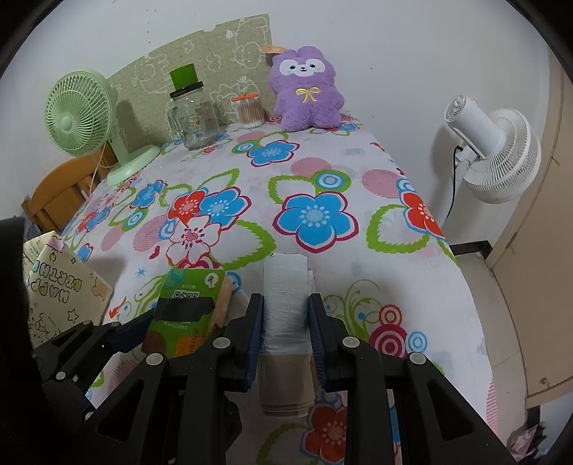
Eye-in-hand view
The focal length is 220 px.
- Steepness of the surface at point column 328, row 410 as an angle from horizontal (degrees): 0°
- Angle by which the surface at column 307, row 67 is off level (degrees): 36°
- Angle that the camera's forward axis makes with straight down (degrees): 45°
